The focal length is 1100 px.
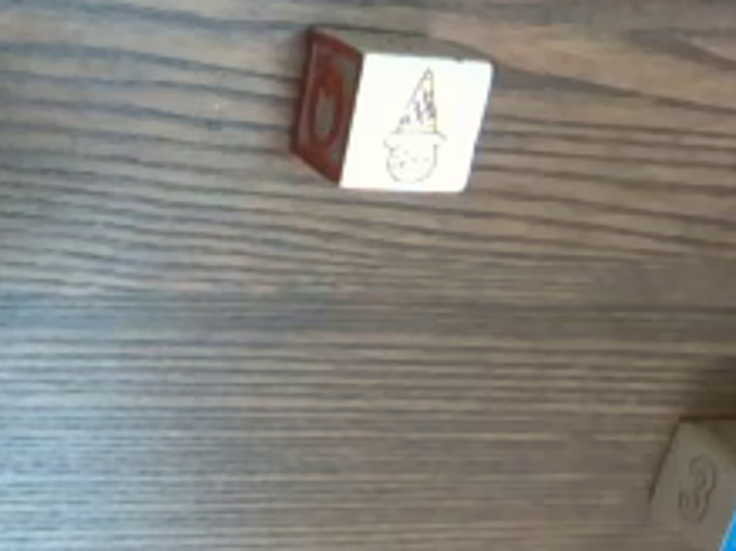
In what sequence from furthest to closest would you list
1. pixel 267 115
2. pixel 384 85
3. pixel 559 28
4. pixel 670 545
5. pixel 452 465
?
pixel 670 545
pixel 452 465
pixel 559 28
pixel 267 115
pixel 384 85

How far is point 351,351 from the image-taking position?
294 mm

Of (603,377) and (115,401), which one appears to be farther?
(603,377)

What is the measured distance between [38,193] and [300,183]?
6.4cm

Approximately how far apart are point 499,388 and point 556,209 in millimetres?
52

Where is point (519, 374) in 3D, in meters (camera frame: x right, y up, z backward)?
(0.040, -0.028, -0.320)

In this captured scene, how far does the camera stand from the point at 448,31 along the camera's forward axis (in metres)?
0.270

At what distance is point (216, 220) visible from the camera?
0.263 metres

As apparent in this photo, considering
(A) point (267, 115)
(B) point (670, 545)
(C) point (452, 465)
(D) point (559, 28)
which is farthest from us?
(B) point (670, 545)

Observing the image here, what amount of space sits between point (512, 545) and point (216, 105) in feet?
0.565

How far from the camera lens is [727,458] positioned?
33.6 cm

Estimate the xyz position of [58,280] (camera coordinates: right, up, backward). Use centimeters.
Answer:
(-7.3, -0.1, -25.0)

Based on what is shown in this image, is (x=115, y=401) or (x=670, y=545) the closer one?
(x=115, y=401)

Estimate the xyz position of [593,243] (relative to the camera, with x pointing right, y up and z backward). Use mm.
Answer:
(58, 8, -313)

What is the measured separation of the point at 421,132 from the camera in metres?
0.242

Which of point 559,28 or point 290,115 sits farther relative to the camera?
point 559,28

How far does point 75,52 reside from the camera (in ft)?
0.763

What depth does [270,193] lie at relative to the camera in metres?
0.266

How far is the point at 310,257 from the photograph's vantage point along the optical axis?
27.8 cm

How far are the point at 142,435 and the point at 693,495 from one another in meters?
0.168

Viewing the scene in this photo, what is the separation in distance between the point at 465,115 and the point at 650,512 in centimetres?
17.3

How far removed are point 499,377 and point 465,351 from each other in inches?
0.59

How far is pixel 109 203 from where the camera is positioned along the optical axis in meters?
0.249
